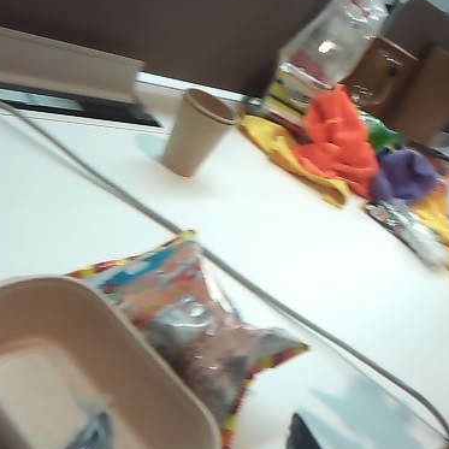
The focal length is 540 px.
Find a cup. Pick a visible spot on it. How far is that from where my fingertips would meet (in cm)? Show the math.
Where the fingertips would meet: at (197, 433), depth ~ 9.5 cm
Cup: at (205, 117), depth ~ 67.9 cm
Forward = object depth - fingertip depth = 67.9 - 9.5 = 58.4 cm
Right of the fingertips ~ -4.8 cm
Down from the fingertips ~ -15.9 cm
Distance = sqrt(forward**2 + right**2 + down**2) = sqrt(58.4**2 + (-4.8)**2 + (-15.9)**2) = 60.7 cm
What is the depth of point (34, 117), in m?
0.651
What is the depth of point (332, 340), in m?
0.600
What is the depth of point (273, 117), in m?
0.993
